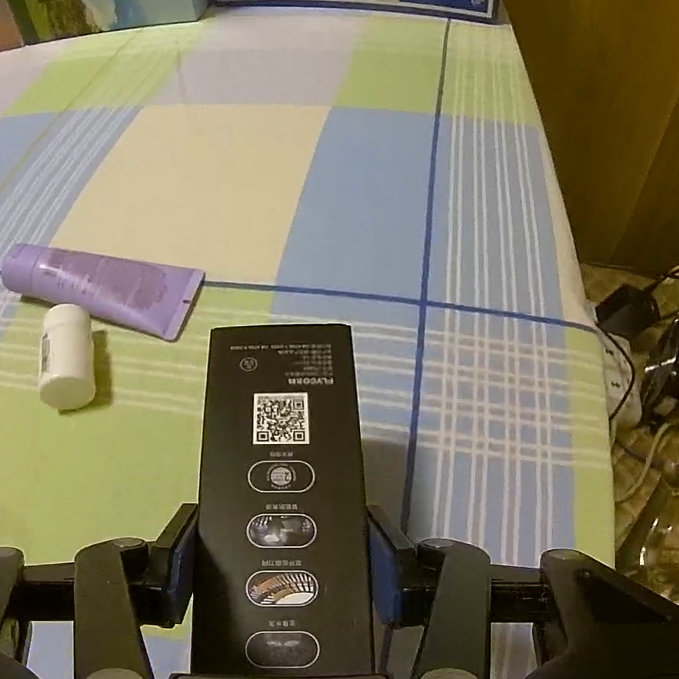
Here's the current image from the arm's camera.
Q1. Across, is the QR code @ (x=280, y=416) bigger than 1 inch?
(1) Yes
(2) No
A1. 2

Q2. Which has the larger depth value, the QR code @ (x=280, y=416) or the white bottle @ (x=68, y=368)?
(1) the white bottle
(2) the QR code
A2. 1

